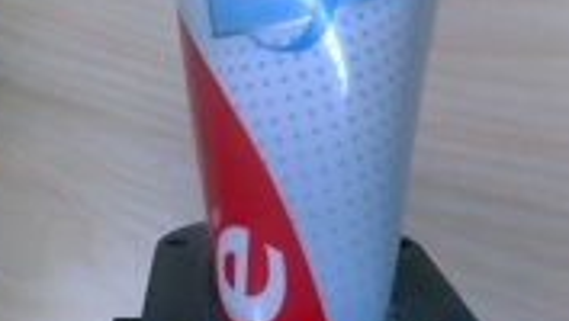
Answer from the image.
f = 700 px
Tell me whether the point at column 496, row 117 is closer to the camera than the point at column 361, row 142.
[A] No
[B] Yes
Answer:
[A] No
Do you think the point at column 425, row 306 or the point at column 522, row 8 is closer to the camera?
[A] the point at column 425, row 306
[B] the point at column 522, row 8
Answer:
[A] the point at column 425, row 306
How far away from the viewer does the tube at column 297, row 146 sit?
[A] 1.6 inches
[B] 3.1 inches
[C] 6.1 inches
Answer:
[B] 3.1 inches
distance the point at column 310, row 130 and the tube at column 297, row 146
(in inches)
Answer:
0.1 inches
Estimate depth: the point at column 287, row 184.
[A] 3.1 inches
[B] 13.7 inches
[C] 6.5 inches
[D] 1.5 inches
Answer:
[A] 3.1 inches
